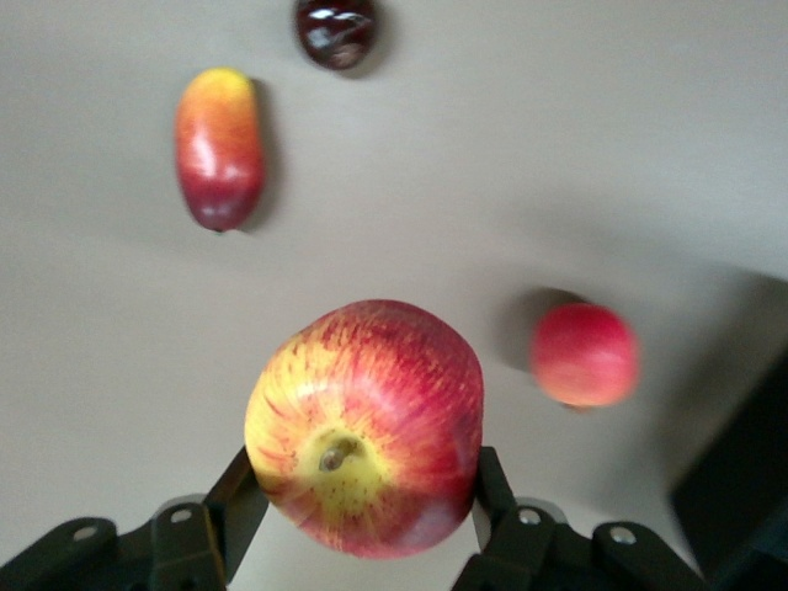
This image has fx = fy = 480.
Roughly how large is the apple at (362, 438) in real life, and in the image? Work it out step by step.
Physical size ≈ 7.2 cm
Edge pixels: (356, 555), (370, 300)
Apparent size = √((370 − 356)² + (555 − 300)²) = 255 px
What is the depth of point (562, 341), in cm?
34.1
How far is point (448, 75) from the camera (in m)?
0.357
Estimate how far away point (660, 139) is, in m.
0.348
